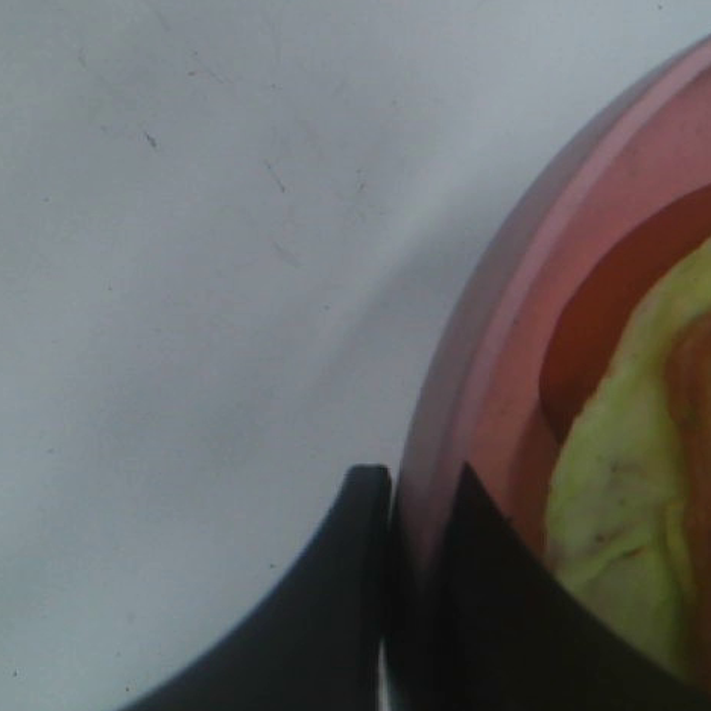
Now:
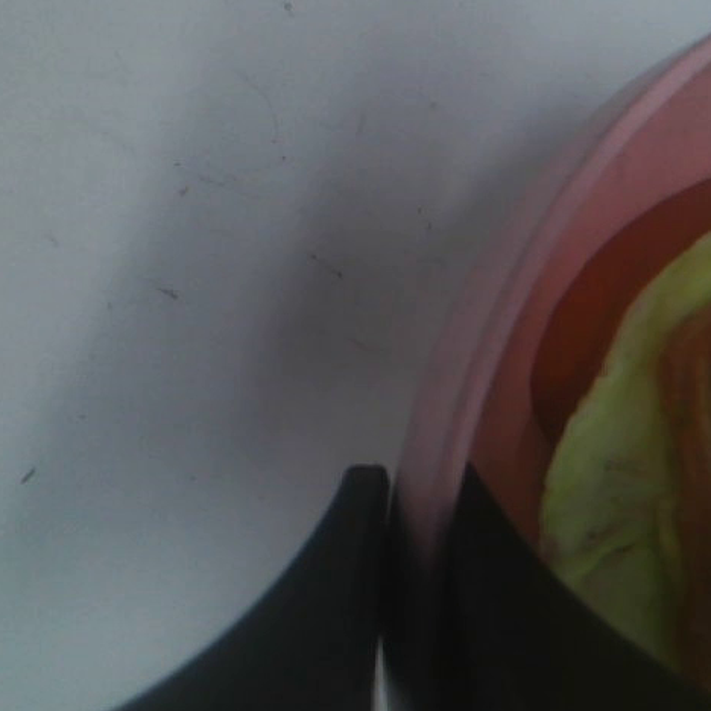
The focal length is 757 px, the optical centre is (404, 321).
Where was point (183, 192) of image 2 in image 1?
[190, 72]
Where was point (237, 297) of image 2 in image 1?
[200, 167]
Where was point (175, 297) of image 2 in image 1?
[153, 145]
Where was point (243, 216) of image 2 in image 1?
[228, 111]
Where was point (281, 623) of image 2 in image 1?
on the gripper
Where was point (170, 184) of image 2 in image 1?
[183, 63]
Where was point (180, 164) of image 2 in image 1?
[196, 52]
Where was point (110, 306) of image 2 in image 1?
[101, 127]
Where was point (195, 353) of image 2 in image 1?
[151, 194]
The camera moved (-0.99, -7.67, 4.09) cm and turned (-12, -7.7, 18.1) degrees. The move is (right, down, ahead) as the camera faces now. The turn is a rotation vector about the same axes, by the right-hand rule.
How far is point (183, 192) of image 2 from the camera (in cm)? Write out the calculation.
Match in image 1: (190, 72)
Lens distortion: small
Corrected for the turn = (190, 72) rotated by (12, 7.7, -18.1) degrees = (187, -33)
Shift in y = -33 - 192 = -225 px
Pixels from centre = -33 - 321 = -354 px
Depth = (focal length * move down - pixels from centre * move ahead) / shift = (757 * (-7.67) - (-354) * 4.09) / (-225) = (-5806.19 - (-1447.86)) / (-225) = -4358.33 / (-225) = 19.4 cm
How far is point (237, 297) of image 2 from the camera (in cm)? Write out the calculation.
Match in image 1: (200, 167)
Lens distortion: small
Corrected for the turn = (200, 167) rotated by (12, 7.7, -18.1) degrees = (233, 61)
Shift in y = 61 - 297 = -236 px
Pixels from centre = 61 - 321 = -260 px
Depth = (focal length * move down - pixels from centre * move ahead) / shift = (757 * (-7.67) - (-260) * 4.09) / (-236) = (-5806.19 - (-1063.4)) / (-236) = -4742.79 / (-236) = 20.1 cm
